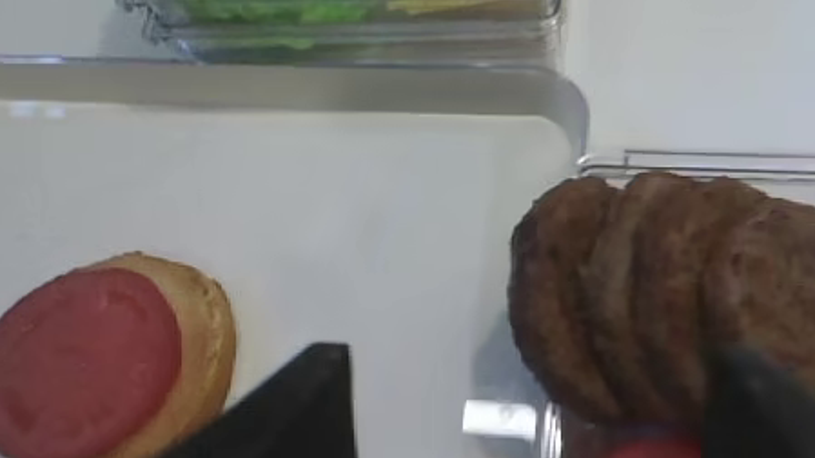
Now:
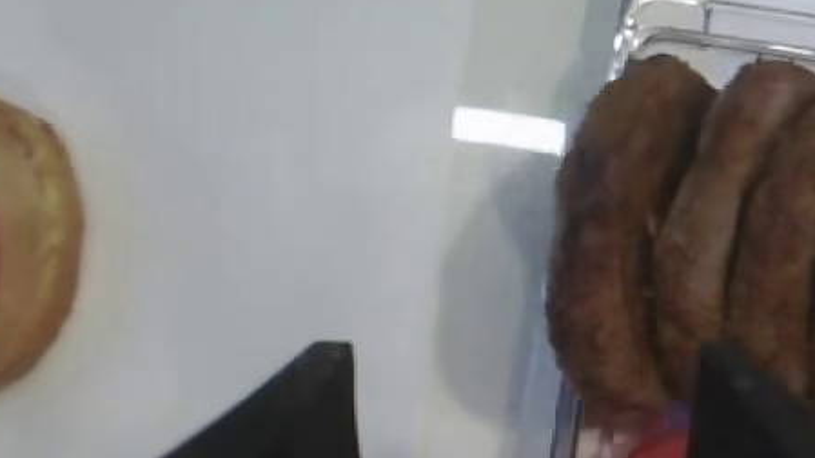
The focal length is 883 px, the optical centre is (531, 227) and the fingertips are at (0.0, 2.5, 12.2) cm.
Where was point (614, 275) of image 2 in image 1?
[551, 293]
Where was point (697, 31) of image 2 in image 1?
[619, 167]
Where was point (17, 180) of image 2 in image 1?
[196, 309]
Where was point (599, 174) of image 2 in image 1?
[533, 231]
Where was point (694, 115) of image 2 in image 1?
[606, 205]
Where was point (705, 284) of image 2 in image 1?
[617, 301]
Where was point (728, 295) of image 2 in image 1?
[635, 307]
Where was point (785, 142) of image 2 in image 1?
[660, 209]
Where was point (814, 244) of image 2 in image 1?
[690, 270]
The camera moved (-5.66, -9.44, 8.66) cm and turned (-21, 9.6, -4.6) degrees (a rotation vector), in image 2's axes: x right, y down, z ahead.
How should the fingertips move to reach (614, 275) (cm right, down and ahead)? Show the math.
Match in image 1: (551, 293)
Lens distortion: small
Without the rotation = (551, 293) rotated by (21, -9.6, 4.6) degrees = (406, -45)
Parallax in y = -45 - 275 = -320 px
Pixels from centre = -45 - 227 = -272 px
Depth = (focal length * move down - pixels from centre * move ahead) / parallax = (883 * (-9.44) - (-272) * 8.66) / (-320) = (-8335.52 - (-2355.52)) / (-320) = -5980 / (-320) = 18.7 cm
Right of the camera = (x - centre x) * depth / focal length = (614 - 531) * 18.7 / 883 = 1.8 cm
Down from the camera = (y - centre y) * depth / focal length = (275 - 227) * 18.7 / 883 = 1.0 cm
Offset = (right, down, depth) - fingertips = (1.8, 1.0, 18.7) - (0.0, 2.5, 12.2) = (1.8, -1.5, 6.5) cm
Would the fingertips close on that exact spot? no
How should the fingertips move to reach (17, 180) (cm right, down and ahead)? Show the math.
Match in image 1: (196, 309)
Lens distortion: small
Without the rotation = (196, 309) rotated by (21, -9.6, 4.6) degrees = (1, -67)
Parallax in y = -67 - 180 = -247 px
Pixels from centre = -67 - 227 = -294 px
Depth = (focal length * move down - pixels from centre * move ahead) / parallax = (883 * (-9.44) - (-294) * 8.66) / (-247) = (-8335.52 - (-2546.04)) / (-247) = -5789.48 / (-247) = 23.4 cm
Right of the camera = (x - centre x) * depth / focal length = (17 - 531) * 23.4 / 883 = -13.6 cm
Down from the camera = (y - centre y) * depth / focal length = (180 - 227) * 23.4 / 883 = -1.2 cm
Offset = (right, down, depth) - fingertips = (-13.6, -1.2, 23.4) - (0.0, 2.5, 12.2) = (-13.6, -3.7, 11.2) cm
Would the fingertips close on that exact spot? no
